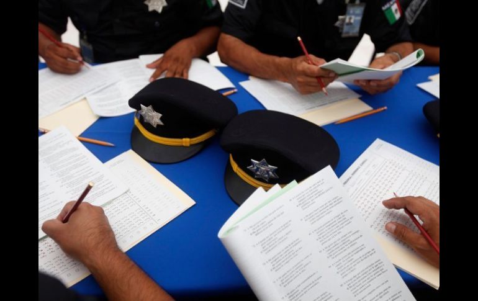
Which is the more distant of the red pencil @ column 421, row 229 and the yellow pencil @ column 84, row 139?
The yellow pencil
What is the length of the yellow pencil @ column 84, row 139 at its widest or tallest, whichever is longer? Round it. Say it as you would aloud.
Seventeen centimetres
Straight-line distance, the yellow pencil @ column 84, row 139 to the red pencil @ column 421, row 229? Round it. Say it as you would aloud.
Sixty-nine centimetres
